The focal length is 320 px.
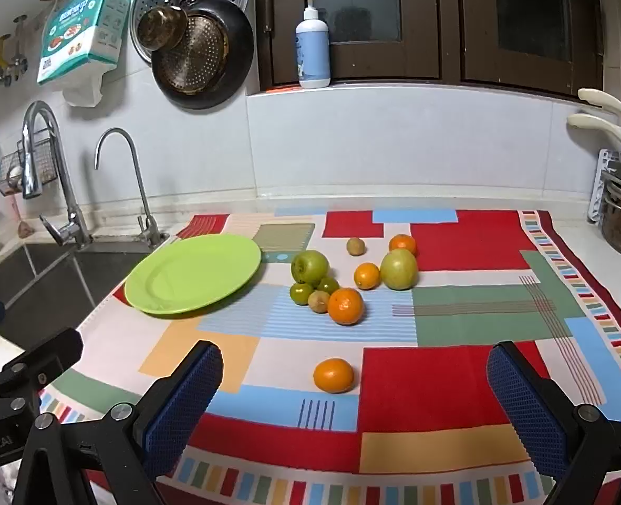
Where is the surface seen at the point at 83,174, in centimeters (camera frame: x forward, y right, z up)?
(72.4, -64.4, 20.7)

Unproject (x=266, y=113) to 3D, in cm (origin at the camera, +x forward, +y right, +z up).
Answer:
(57.3, -9.0, 26.2)

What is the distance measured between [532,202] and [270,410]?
1.962 feet

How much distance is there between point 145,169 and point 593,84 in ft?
3.45

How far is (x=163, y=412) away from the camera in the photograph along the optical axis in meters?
0.07

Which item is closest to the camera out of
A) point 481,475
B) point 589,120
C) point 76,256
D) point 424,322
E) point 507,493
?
point 507,493

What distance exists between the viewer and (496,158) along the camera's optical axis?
0.53 m

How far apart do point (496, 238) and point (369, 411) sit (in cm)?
38.8

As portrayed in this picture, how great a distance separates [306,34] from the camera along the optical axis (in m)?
0.49

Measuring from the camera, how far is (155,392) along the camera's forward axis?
0.262ft

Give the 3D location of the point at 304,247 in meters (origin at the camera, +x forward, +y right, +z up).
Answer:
(0.533, -0.009, 0.008)

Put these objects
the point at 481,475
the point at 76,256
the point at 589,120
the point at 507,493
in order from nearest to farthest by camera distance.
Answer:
1. the point at 507,493
2. the point at 481,475
3. the point at 589,120
4. the point at 76,256

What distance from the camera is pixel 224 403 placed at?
0.898ft

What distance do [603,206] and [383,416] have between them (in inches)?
24.03

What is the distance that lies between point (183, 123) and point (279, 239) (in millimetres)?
331

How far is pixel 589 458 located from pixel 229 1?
2.276 feet

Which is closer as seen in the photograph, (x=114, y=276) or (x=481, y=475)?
(x=481, y=475)

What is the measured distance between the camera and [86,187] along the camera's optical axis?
0.74 metres

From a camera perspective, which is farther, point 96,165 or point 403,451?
point 96,165

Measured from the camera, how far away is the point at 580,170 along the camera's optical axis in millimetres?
485

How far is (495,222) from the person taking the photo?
521 mm

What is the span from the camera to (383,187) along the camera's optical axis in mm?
600

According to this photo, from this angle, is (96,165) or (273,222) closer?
(96,165)
